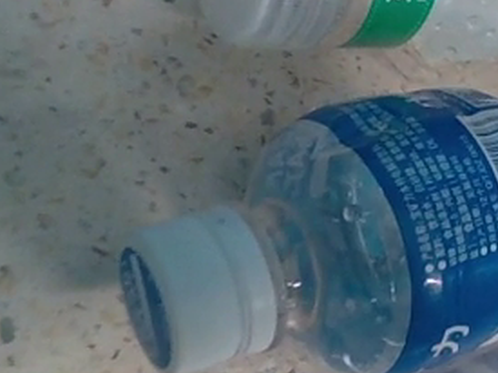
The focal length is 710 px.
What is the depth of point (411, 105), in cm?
15.0
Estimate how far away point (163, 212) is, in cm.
17.2
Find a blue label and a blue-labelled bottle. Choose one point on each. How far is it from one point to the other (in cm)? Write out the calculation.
Blue label: at (466, 174), depth ≈ 14.1 cm
Blue-labelled bottle: at (413, 225), depth ≈ 13.3 cm
Offset in the image plane ≈ 1.6 cm
Depth offset = 14.1 - 13.3 = 0.8 cm
Total distance = √(offset in the image plane² + depth offset²) = √(1.6² + 0.8²) = 1.8 cm
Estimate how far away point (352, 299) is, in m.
0.139
